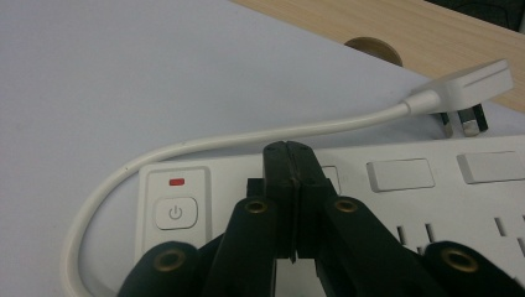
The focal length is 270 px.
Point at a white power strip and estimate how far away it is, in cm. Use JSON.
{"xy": [440, 188], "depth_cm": 12.1}
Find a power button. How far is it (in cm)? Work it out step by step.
Position in the image: (176, 209)
Edges: (154, 214), (197, 212)
Apparent size = √((197 − 154)² + (214 − 212)²) = 43 px
Physical size ≈ 1.8 cm
Depth = focal length × physical size ÷ apparent size = 270 × 1.8 ÷ 43 = 11.3 cm
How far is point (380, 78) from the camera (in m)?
0.173
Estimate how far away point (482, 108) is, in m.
0.150
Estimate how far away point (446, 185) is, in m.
0.121
